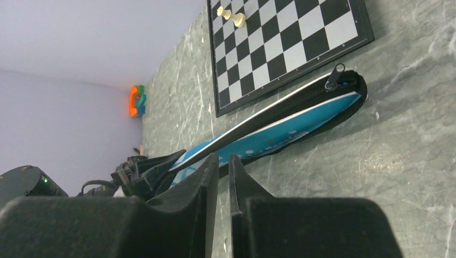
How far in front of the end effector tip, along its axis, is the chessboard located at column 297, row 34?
Estimated 24.7 cm.
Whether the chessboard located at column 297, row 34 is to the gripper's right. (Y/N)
Y
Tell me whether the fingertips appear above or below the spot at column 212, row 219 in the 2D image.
The fingertips appear above the spot at column 212, row 219 in the 2D image.
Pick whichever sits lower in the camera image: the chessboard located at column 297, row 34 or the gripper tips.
The gripper tips are lower in the camera image.
